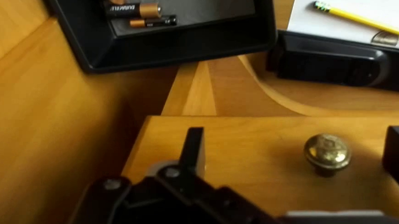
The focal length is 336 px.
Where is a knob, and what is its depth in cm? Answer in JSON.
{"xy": [327, 152], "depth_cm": 15.9}
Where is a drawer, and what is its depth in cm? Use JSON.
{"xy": [249, 146], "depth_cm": 18.0}
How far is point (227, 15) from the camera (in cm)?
30.6
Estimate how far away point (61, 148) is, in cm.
27.0
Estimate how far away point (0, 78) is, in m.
0.215
